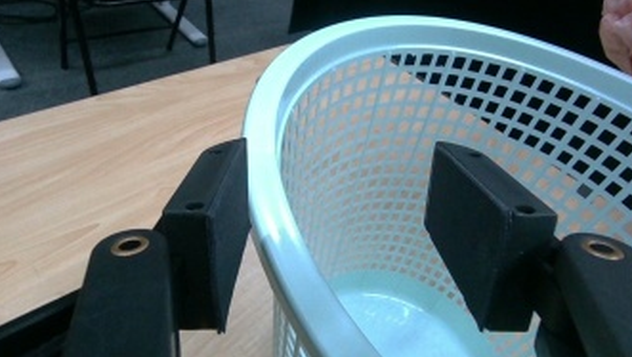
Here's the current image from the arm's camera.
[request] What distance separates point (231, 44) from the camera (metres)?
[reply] 1.81 m
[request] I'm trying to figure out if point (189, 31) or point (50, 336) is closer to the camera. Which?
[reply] point (50, 336)
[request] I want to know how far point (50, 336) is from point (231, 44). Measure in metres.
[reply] 1.88 m
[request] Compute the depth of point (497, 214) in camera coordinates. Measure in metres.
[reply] 0.08 m
